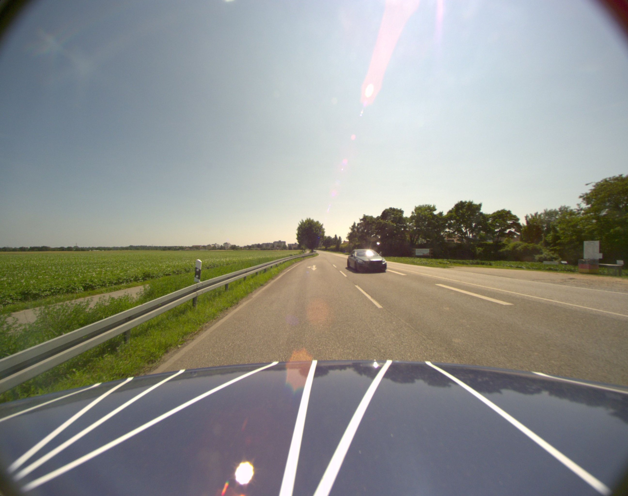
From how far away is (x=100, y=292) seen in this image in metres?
9.27

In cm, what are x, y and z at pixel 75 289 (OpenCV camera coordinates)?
(-1049, 170, 965)

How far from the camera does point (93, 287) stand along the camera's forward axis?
10304 mm

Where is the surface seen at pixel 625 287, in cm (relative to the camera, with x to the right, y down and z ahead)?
(1447, 171, 1027)

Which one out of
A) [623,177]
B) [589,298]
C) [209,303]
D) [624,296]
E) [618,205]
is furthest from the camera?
[618,205]

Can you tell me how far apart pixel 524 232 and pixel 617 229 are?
1210 inches

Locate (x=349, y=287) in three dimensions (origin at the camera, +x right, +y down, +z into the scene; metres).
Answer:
(1.40, 1.53, 9.12)

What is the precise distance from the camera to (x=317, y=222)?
69353 mm

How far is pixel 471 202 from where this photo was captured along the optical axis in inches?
2147

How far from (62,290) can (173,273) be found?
304 inches

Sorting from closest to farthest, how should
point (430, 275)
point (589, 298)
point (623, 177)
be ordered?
point (589, 298) → point (430, 275) → point (623, 177)

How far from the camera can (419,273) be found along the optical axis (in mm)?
13195

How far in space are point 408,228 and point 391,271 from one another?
5176 cm

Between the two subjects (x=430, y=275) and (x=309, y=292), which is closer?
(x=309, y=292)

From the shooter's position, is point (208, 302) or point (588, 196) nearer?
point (208, 302)

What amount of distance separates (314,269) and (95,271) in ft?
51.1

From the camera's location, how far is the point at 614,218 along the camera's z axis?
30.0 metres

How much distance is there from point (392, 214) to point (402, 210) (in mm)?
4885

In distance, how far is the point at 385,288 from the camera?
8855 mm

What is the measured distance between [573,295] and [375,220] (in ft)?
157

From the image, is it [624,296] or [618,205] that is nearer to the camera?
[624,296]

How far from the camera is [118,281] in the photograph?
12019 millimetres

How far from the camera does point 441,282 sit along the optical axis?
32.2ft
